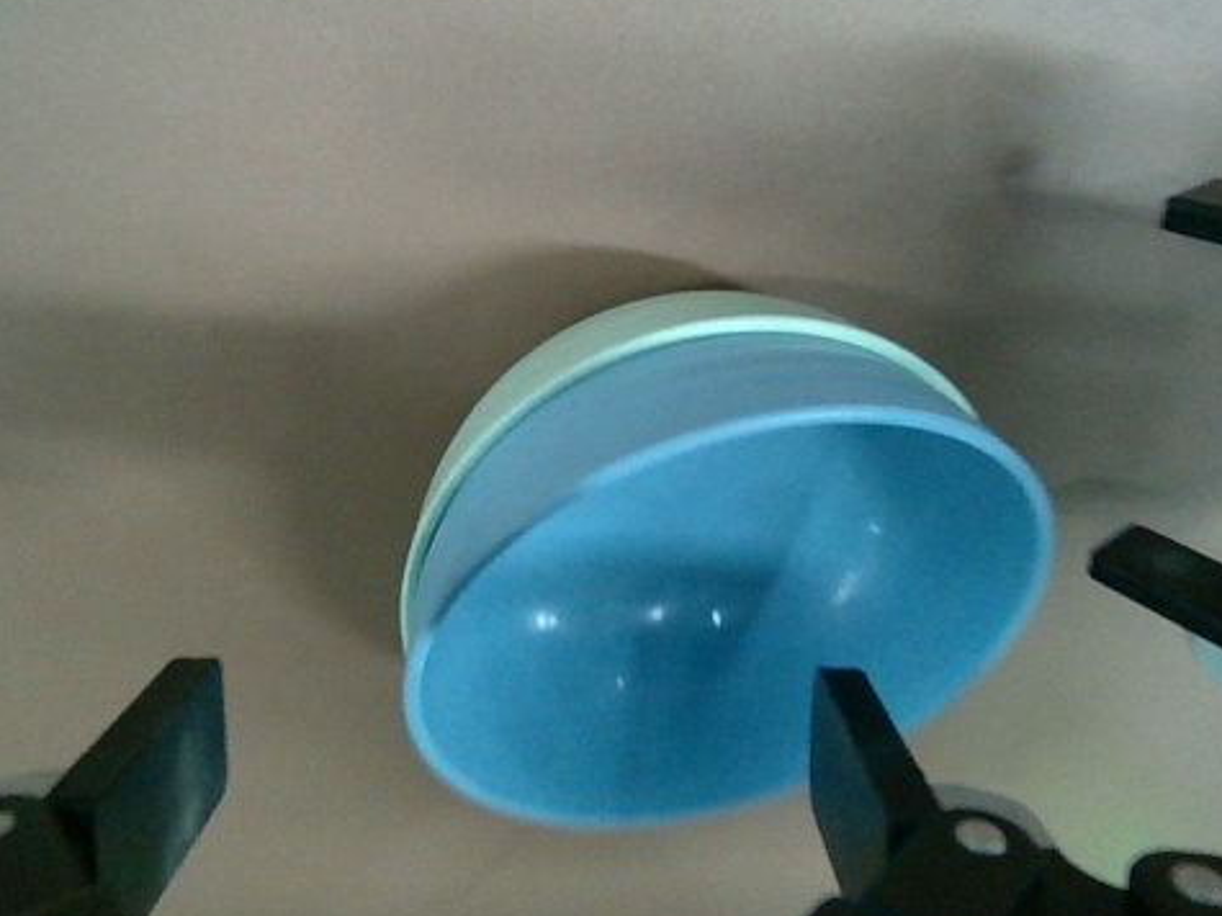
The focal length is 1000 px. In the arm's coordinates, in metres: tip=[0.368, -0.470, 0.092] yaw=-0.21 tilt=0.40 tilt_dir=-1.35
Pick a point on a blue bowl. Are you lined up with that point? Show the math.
Blue bowl: pixel (731, 513)
Where the gripper would land: (471, 430)
Gap right in the image: about 0.065 m
Gap up in the image: about -0.026 m
Image right, in the arm's axes = (cos(yaw), sin(yaw)) = (cos(-0.21), sin(-0.21)) = (0.978, -0.208)
Image up, in the arm's axes = (-sin(yaw), cos(yaw)) = (0.208, 0.978)
Move = gap right * image right + gap up * image up = 0.065 * (0.978, -0.208) + (-0.026) * (0.208, 0.978) = (0.058, -0.039) m
New position = tip + move = (0.368, -0.470) + (0.058, -0.039) = (0.426, -0.509) m
Length of the move = sqrt(0.058^2 + (-0.039)^2) = 0.070 m
Lined up (within 0.02 m)? 0.070 >= 0.02, so no
